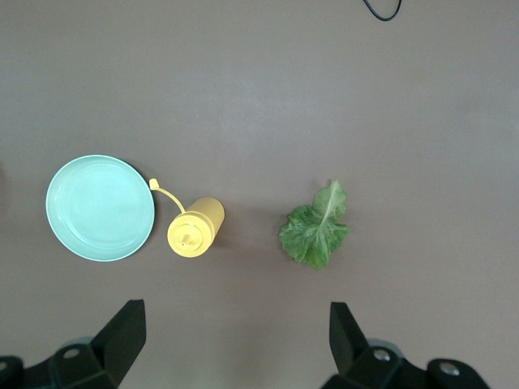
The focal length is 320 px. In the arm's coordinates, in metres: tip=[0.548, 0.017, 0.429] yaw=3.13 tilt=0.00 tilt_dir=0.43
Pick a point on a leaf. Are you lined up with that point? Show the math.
Leaf: at (312, 234)
Going straight down, the gripper lands at: (254, 200)
Gap right in the image ≈ 0.108 m
Gap up in the image ≈ -0.064 m
Image right, in the arm's axes = (cos(yaw), sin(yaw)) = (cos(3.13), sin(3.13)) = (-1.000, 0.012)
Image up, in the arm's axes = (-sin(yaw), cos(yaw)) = (-0.012, -1.000)
Move = gap right × image right + gap up × image up = 0.108 × (-1.000, 0.012) + (-0.064) × (-0.012, -1.000) = (-0.107, 0.065) m
Target = tip + move = (0.548, 0.017) + (-0.107, 0.065) = (0.441, 0.082) m
Length of the move = √((-0.107)² + 0.065²) = 0.125 m
Lined up (within 0.02 m)? 0.125 ≥ 0.02, so no
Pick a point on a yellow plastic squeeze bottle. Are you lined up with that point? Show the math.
Yellow plastic squeeze bottle: at (193, 230)
Going straight down, the gripper lands at: (254, 200)
Gap right in the image ≈ -0.080 m
Gap up in the image ≈ -0.017 m
Image right, in the arm's axes = (cos(yaw), sin(yaw)) = (cos(3.13), sin(3.13)) = (-1.000, 0.012)
Image up, in the arm's axes = (-sin(yaw), cos(yaw)) = (-0.012, -1.000)
Move = gap right × image right + gap up × image up = -0.080 × (-1.000, 0.012) + (-0.017) × (-0.012, -1.000) = (0.080, 0.016) m
Target = tip + move = (0.548, 0.017) + (0.080, 0.016) = (0.628, 0.033) m
Length of the move = √(0.080² + 0.016²) = 0.082 m
Lined up (within 0.02 m)? 0.082 ≥ 0.02, so no
